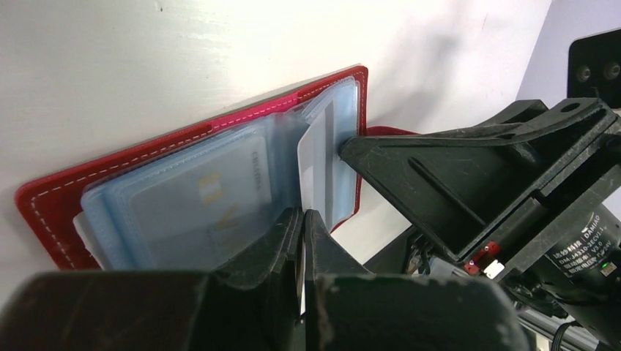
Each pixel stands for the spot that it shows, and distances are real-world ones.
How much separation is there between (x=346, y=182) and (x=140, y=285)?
0.168 meters

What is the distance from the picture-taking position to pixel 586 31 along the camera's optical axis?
500 mm

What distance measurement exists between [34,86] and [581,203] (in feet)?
0.676

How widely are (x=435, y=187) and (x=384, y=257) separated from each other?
0.587 feet

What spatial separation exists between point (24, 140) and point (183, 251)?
0.190ft

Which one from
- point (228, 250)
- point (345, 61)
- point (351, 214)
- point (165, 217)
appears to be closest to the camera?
point (165, 217)

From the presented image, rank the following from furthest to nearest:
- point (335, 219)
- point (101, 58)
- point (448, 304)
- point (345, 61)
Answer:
1. point (335, 219)
2. point (345, 61)
3. point (101, 58)
4. point (448, 304)

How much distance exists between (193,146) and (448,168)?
12.1cm

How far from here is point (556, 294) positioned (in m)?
0.181

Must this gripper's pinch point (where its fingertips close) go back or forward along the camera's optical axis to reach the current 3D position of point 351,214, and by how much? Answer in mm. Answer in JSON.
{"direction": "forward", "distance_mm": 77}

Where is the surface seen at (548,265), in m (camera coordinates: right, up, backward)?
(0.124, -0.046, -0.167)

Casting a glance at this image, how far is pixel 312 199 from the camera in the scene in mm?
164

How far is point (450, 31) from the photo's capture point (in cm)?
24.7

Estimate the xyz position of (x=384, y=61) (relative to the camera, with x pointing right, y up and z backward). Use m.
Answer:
(0.041, 0.071, -0.190)

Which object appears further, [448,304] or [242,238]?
[242,238]

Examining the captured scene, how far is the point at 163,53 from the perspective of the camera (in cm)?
9.5

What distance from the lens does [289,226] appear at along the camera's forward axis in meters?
0.114

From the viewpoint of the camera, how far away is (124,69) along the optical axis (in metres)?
0.088

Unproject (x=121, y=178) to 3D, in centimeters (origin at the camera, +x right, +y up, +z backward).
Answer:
(-5.7, 0.0, -9.3)

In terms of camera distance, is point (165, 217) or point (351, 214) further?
point (351, 214)

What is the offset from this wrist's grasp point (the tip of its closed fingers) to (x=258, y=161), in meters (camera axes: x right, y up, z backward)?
(-0.018, 0.024, 0.017)

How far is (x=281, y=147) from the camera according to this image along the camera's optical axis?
14.0 cm

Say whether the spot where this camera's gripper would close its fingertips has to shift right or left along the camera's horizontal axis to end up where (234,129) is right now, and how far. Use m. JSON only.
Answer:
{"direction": "left", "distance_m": 0.026}

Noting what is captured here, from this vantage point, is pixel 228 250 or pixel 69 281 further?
pixel 228 250

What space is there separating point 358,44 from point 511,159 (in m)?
0.097

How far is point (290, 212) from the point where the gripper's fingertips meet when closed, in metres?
0.019

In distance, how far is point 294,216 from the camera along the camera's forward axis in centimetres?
12.6
